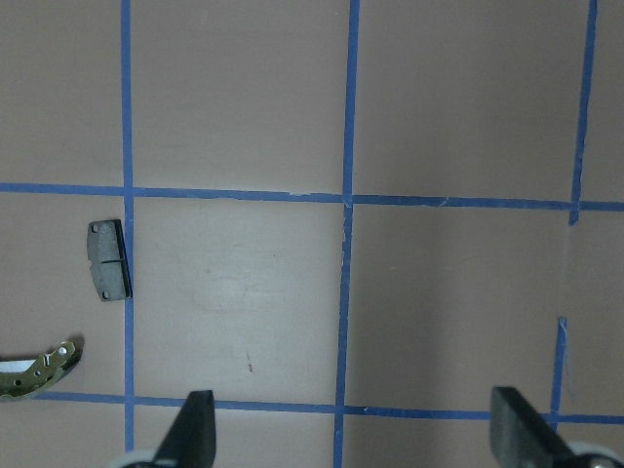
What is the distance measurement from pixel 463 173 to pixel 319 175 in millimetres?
154

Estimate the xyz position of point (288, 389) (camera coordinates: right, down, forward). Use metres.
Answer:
(-0.032, 0.177, 0.511)

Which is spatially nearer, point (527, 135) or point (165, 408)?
point (527, 135)

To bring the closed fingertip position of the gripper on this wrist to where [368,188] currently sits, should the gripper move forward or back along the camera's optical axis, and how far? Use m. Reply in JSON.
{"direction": "forward", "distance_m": 0.325}

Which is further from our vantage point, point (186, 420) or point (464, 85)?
point (464, 85)

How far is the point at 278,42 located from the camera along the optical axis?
0.47 meters

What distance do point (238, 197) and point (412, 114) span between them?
20.6 centimetres

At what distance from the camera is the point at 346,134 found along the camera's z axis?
0.48m

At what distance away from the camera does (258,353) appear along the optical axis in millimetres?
507

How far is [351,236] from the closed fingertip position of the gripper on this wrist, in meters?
0.34

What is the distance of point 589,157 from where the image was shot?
47.6 cm

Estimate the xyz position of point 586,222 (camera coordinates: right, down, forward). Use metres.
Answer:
(0.290, -0.011, 0.483)

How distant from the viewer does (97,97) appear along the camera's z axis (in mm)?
482

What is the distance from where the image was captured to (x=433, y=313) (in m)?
0.50

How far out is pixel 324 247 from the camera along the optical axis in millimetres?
493

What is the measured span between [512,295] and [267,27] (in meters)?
0.39

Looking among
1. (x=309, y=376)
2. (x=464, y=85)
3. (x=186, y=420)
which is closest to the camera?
(x=186, y=420)

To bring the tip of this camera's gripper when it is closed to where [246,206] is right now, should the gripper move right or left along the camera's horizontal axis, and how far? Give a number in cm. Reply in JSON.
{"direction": "left", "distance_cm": 8.8}

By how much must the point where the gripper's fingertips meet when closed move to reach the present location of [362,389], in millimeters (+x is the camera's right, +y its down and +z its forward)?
(40, 118, 348)

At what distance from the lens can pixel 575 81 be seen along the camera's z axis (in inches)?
18.43

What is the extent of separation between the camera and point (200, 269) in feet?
1.64

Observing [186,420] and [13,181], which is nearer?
[186,420]

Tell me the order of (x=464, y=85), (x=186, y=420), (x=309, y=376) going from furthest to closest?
(x=309, y=376) → (x=464, y=85) → (x=186, y=420)

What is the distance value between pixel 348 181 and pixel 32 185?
1.134 feet

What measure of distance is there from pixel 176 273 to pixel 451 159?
323 millimetres

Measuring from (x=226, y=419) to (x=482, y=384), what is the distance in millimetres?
292

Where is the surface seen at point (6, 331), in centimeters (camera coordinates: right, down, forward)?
(-35.3, 11.3, 51.1)
